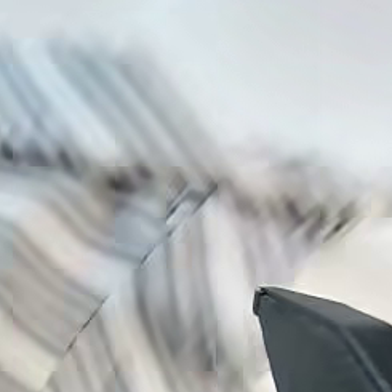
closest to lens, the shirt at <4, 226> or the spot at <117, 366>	the spot at <117, 366>
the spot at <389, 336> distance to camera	7.4cm
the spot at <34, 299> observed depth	18.8cm
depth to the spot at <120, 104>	28.7cm
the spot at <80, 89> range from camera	28.7cm
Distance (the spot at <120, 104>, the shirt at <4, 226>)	11.1cm
